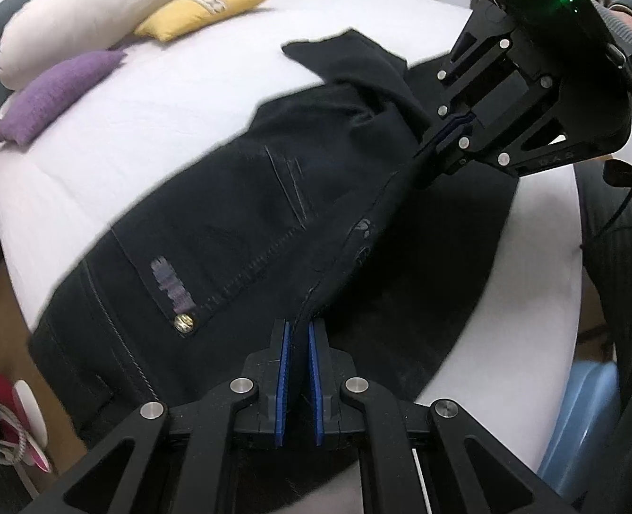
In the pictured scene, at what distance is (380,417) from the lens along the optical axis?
2.54 inches

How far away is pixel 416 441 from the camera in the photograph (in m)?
0.065

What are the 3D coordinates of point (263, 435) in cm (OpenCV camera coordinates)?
(-1.3, 4.5, 6.2)

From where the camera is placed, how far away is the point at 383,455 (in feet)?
0.169

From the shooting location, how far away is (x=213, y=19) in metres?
0.688

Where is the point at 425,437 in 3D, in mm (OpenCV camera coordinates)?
(30, 49, 64)

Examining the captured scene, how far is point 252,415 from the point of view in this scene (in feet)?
0.222

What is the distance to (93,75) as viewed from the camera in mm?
562

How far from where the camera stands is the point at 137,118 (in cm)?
38.1

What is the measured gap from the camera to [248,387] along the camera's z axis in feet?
0.246

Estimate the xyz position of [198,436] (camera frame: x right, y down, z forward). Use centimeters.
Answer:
(-2.7, 4.3, 5.5)

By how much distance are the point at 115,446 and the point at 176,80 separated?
60.5 cm

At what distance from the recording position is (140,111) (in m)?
0.394
